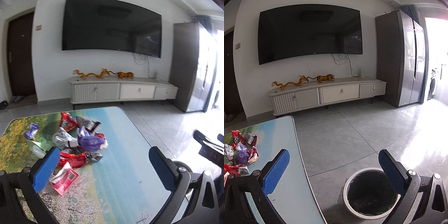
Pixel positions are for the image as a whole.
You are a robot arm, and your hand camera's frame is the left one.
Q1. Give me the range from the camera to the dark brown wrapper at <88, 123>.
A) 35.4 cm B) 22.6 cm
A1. A

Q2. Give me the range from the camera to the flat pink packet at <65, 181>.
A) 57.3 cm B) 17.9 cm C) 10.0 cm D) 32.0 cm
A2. B

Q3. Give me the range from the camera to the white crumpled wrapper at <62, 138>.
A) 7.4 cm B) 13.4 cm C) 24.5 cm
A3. C

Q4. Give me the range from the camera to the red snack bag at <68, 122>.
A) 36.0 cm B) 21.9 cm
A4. A

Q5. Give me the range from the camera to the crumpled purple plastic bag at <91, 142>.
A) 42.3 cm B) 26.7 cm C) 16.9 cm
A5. B

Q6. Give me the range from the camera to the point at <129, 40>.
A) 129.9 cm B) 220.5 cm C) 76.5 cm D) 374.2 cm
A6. A

